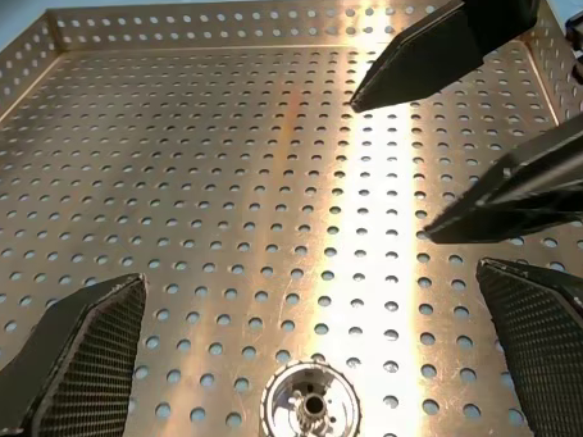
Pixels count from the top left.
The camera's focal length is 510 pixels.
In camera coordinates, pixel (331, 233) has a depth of 263 mm.
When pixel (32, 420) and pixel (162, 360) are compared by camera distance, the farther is pixel (162, 360).
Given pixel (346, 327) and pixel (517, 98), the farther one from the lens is pixel (517, 98).
